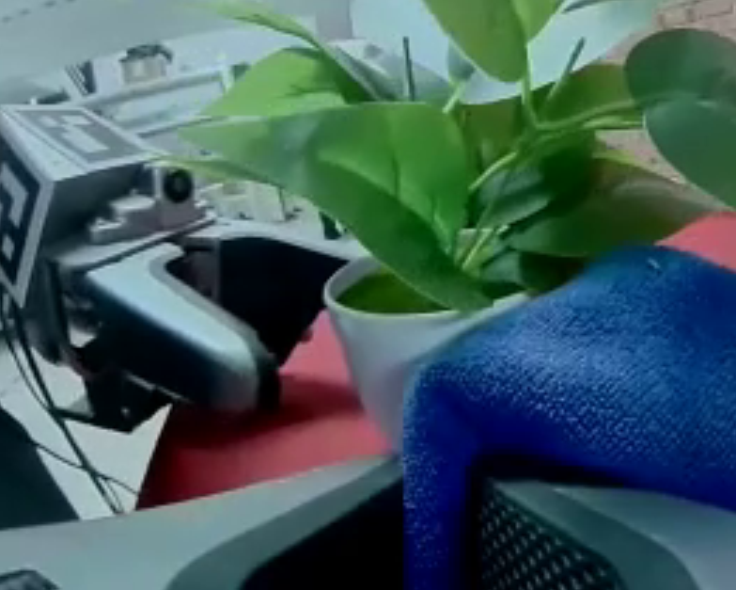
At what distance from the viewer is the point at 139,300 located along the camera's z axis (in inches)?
6.40

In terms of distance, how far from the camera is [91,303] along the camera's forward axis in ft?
0.565

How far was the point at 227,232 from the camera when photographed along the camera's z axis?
0.245 metres

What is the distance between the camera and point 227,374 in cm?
14.3

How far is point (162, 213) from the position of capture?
21.6 centimetres

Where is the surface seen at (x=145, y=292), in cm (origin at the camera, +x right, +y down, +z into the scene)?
(-9.0, 0.0, 16.7)

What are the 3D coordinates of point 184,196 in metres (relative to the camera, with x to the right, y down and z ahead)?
(-0.105, -0.054, 0.233)

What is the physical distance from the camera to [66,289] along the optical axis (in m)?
0.178

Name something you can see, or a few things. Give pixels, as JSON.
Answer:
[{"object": "blue cloth", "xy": [630, 368]}]

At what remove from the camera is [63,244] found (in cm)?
18.2

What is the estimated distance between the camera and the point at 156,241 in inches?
8.05
